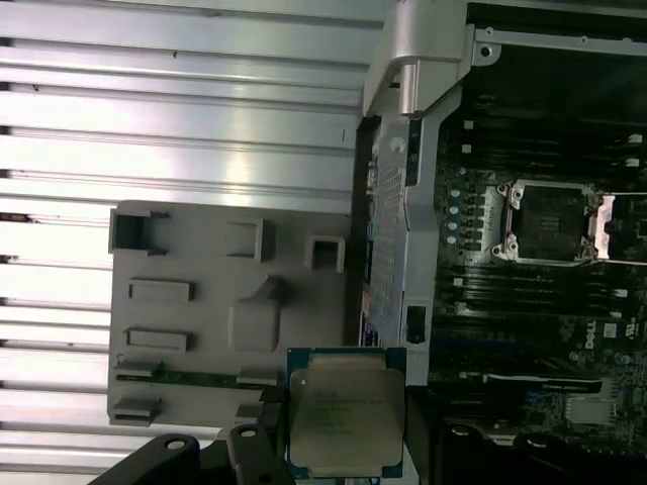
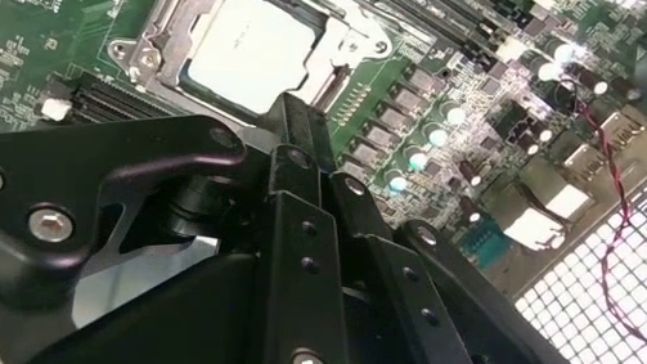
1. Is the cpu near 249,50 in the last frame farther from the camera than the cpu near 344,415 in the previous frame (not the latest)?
yes
